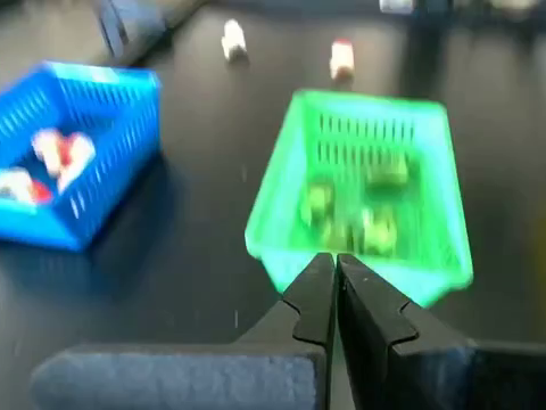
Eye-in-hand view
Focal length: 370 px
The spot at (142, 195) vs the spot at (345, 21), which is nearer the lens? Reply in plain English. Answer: Of the spot at (142, 195) and the spot at (345, 21), the shallower in depth is the spot at (142, 195).
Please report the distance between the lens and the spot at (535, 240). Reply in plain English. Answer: Seen from the camera, the spot at (535, 240) lies at a depth of 0.242 m.
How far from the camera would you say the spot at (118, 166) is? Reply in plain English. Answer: The spot at (118, 166) has a depth from the camera of 0.279 m.
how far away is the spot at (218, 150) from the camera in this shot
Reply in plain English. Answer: Seen from the camera, the spot at (218, 150) lies at a depth of 0.330 m.
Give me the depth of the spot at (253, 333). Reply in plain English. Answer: The spot at (253, 333) has a depth from the camera of 0.062 m.
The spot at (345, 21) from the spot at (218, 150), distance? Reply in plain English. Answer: The 3D distance between the spot at (345, 21) and the spot at (218, 150) comes to 0.337 m.
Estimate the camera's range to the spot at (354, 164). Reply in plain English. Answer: From the look of it, the spot at (354, 164) is 0.298 m from the camera.
